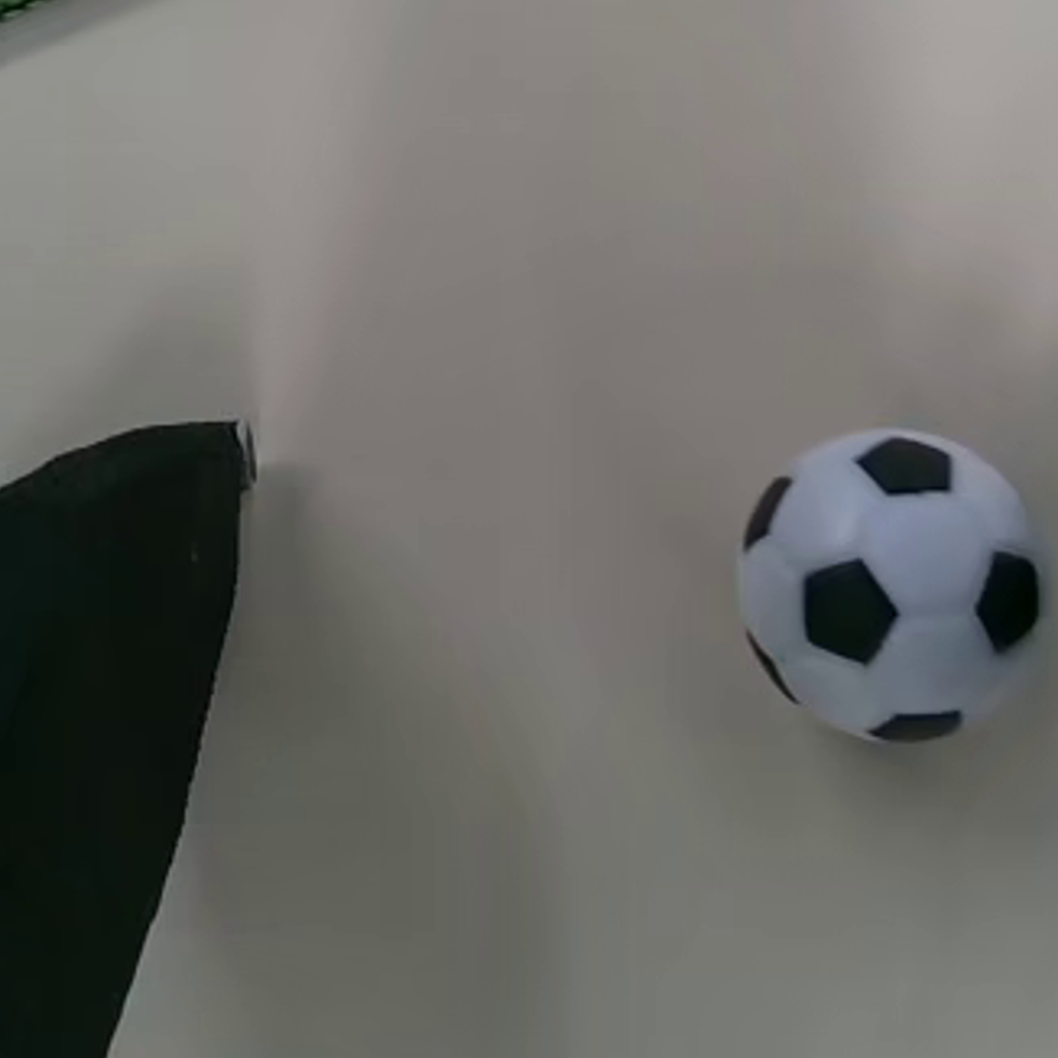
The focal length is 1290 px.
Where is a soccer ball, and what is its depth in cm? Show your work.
Location: (890, 550)
Opposite edges: (890, 433), (890, 741)
Span in the image = 741 - 433 = 308 px
Actual span ≈ 2.4 cm
Depth = focal length · actual span / span in the image = 1290 · 2.4 / 308 = 10.1 cm
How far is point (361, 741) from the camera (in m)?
0.096
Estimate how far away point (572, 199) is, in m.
0.116
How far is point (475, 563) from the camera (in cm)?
10.3
